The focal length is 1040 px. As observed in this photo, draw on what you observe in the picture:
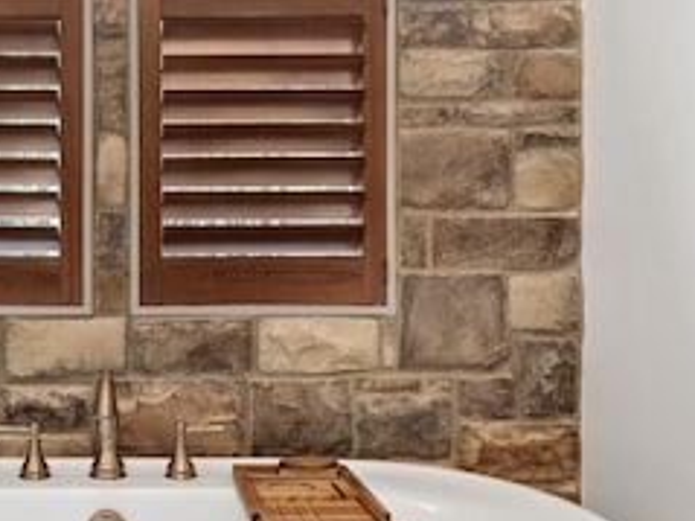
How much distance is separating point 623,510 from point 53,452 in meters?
1.22

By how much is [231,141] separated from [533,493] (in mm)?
963

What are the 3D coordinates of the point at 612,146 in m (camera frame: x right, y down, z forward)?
(0.55, -0.25, 2.35)

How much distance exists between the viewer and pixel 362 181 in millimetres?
2372

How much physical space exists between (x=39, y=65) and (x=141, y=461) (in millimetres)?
910

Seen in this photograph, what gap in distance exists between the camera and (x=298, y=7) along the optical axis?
2.33m

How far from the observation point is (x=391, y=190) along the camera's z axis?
240 cm

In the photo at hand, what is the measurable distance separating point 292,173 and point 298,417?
1.81ft

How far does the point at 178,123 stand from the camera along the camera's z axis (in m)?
2.28

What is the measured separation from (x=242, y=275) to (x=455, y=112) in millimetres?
606

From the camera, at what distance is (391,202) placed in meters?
2.40

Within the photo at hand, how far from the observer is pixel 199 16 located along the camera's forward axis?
7.50 ft

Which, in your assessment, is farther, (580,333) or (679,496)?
(580,333)

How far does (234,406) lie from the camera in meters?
2.35

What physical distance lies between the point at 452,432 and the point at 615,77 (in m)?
0.86

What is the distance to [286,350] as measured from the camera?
7.75ft

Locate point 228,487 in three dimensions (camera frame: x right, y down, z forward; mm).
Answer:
(-254, 471, 2179)

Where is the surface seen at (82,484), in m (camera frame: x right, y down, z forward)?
(-0.56, 0.47, 2.14)

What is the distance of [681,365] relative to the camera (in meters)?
2.11
